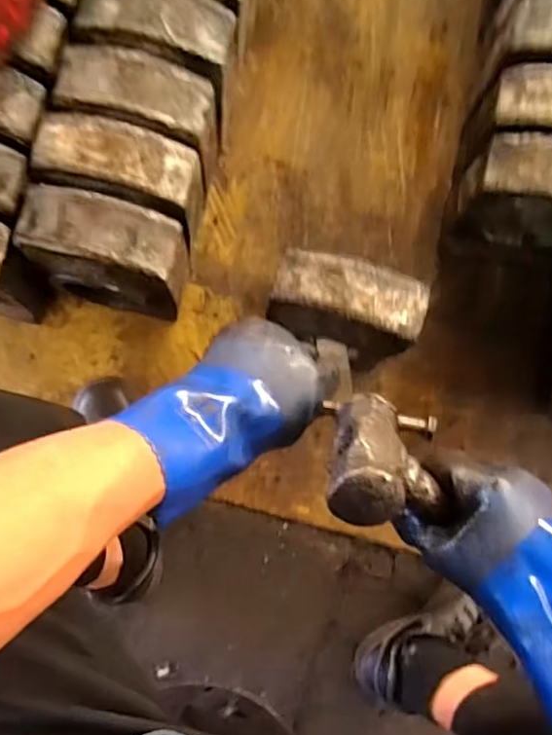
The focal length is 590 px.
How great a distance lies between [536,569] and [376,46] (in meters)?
0.751

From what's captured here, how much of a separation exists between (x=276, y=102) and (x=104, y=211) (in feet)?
1.168

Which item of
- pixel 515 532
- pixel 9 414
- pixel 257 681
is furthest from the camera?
pixel 257 681

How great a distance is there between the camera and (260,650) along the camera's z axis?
0.728 metres

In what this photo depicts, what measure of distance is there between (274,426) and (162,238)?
26.6 centimetres

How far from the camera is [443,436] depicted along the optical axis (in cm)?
79.8

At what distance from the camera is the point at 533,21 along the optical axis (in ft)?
2.217

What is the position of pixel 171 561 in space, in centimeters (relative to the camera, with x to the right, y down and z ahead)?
(-13.3, 24.9, 72.4)

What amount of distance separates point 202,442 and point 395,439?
13.1 centimetres

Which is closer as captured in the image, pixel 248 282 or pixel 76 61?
pixel 76 61

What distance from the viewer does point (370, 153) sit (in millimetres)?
842

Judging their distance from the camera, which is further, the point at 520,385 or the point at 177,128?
the point at 520,385

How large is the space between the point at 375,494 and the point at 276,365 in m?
0.142

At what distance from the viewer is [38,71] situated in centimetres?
63.6

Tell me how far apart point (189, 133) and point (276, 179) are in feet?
0.684

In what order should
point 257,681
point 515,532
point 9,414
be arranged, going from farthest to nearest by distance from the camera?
1. point 257,681
2. point 9,414
3. point 515,532

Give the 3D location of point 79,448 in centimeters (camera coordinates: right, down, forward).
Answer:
(-11.2, 4.7, 33.0)

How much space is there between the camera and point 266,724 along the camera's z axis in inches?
24.12

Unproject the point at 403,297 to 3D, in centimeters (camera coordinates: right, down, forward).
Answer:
(13.0, -6.8, 61.3)

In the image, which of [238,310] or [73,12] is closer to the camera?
[73,12]

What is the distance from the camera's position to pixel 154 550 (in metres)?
0.663

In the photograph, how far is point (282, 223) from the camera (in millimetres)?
807

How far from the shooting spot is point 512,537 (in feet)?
1.206
